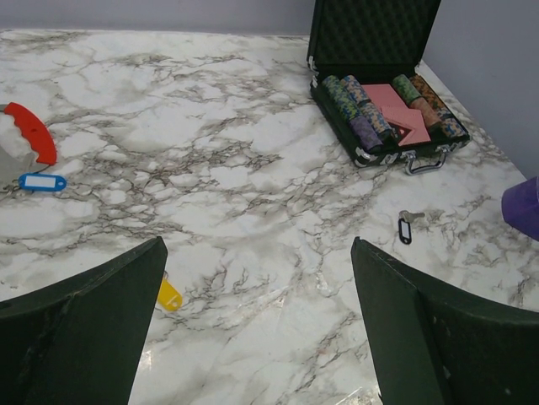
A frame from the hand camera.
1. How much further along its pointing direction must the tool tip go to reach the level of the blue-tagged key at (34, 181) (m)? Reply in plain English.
The fingertips would draw even with the blue-tagged key at (34, 181) after a forward move of 0.194 metres.
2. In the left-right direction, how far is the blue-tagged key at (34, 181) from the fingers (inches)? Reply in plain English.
The side offset from the fingertips to the blue-tagged key at (34, 181) works out to 11.0 inches to the left.
